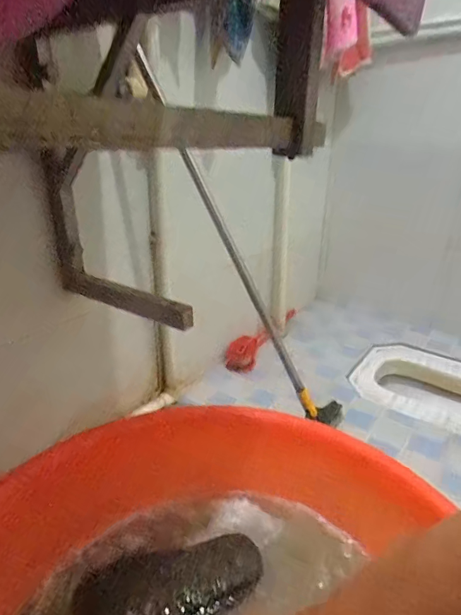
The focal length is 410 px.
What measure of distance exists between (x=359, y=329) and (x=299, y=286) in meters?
0.295

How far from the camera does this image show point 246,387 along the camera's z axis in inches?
43.75

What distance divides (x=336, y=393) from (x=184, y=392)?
0.404m

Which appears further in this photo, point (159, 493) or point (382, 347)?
point (382, 347)

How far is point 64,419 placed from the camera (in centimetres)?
84.6

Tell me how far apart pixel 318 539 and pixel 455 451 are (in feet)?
1.534

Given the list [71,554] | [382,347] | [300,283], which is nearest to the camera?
[71,554]

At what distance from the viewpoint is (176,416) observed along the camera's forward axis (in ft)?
2.279

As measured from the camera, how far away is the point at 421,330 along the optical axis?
1.484 metres

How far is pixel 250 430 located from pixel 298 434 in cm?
7.9

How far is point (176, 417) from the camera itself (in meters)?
0.695

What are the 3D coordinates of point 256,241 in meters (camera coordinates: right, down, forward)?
(0.088, -0.221, 1.369)

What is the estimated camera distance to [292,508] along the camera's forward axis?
657 millimetres

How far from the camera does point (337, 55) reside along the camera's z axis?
119.4 cm

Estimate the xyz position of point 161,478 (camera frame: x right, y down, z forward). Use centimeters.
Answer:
(-11.6, 28.7, 68.8)

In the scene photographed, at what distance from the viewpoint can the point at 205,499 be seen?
2.228 feet

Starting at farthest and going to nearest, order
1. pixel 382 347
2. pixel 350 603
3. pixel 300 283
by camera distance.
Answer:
pixel 300 283
pixel 382 347
pixel 350 603

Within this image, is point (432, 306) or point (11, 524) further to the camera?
point (432, 306)

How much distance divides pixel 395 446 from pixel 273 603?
498 millimetres

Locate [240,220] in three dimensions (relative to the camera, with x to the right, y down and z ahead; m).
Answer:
(0.031, -0.276, 1.292)

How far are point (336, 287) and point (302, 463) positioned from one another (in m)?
0.956

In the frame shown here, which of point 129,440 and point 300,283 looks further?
point 300,283

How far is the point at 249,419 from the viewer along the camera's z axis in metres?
0.681
